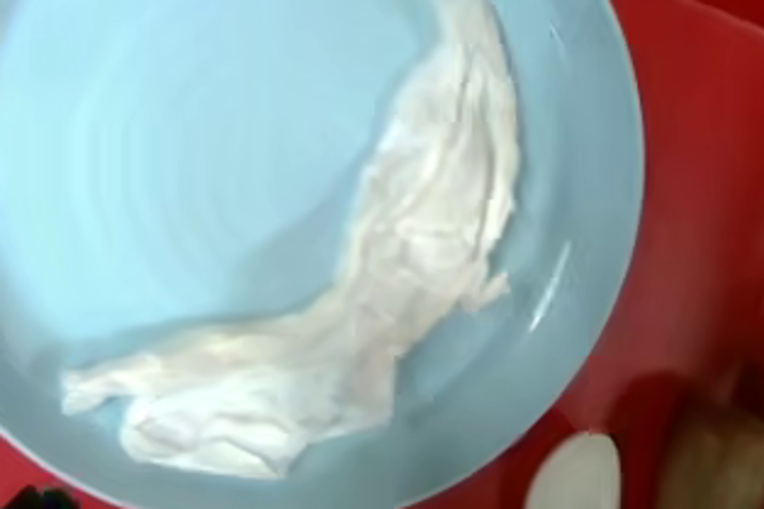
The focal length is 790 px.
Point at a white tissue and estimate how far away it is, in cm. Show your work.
Position in the image: (246, 390)
Opposite edges: (163, 464), (515, 91)
Span in the image = sqrt((515 - 163)^2 + (464 - 91)^2) = 513 px
Actual span ≈ 13.7 cm
Distance = focal length * actual span / span in the image = 790 * 13.7 / 513 = 21.1 cm
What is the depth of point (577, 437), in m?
0.240
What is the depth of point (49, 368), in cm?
19.5
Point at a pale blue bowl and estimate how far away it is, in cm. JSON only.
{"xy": [156, 37], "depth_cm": 19.3}
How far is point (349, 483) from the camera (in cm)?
22.0
